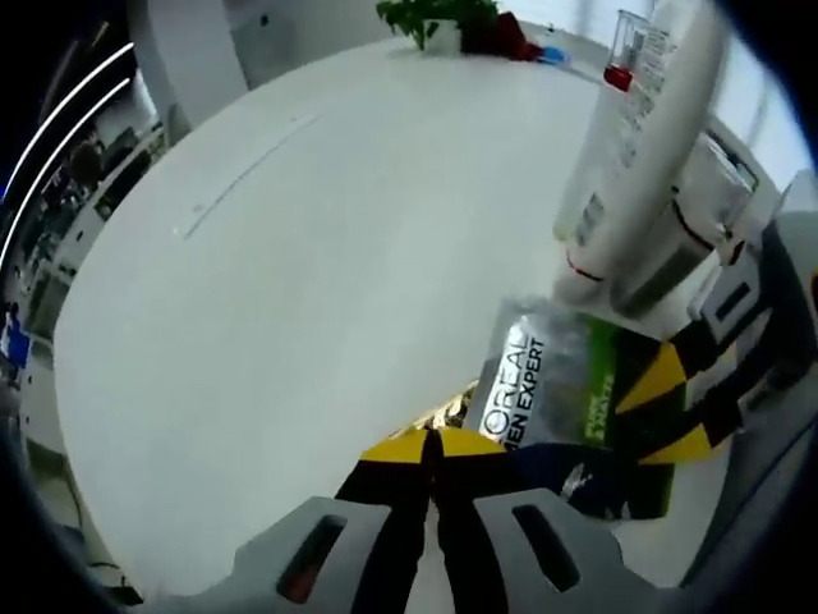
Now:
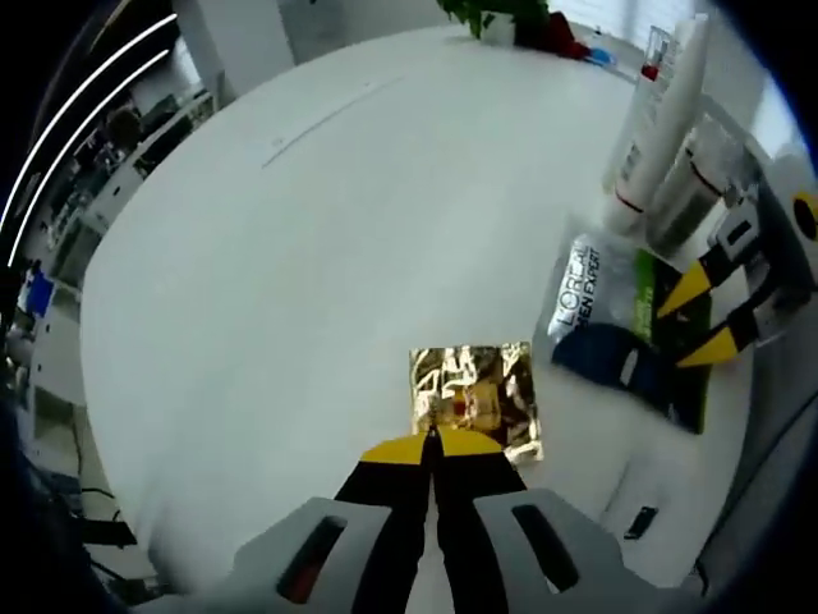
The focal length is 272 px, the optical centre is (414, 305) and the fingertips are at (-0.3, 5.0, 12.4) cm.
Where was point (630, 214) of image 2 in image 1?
[588, 282]
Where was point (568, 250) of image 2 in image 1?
[501, 345]
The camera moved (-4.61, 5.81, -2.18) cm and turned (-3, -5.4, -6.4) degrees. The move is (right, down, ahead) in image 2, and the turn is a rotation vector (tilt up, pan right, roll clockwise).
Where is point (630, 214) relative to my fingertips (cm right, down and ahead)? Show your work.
In image 1: (588, 282)
Lens distortion: too large to triangulate
Depth by eye: about 14.0 cm
Right of the camera: about 15.5 cm
Down from the camera: about -6.5 cm
Offset = (right, down, depth) - fingertips = (15.5, -6.5, 14.0) - (-0.3, 5.0, 12.4) = (15.8, -11.5, 1.6) cm
Between the fingers? no
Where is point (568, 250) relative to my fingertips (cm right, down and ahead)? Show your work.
In image 1: (501, 345)
Lens distortion: too large to triangulate
Depth by eye: about 16.0 cm
Right of the camera: about 10.4 cm
Down from the camera: about -3.7 cm
Offset = (right, down, depth) - fingertips = (10.4, -3.7, 16.0) - (-0.3, 5.0, 12.4) = (10.7, -8.7, 3.6) cm
Between the fingers? no
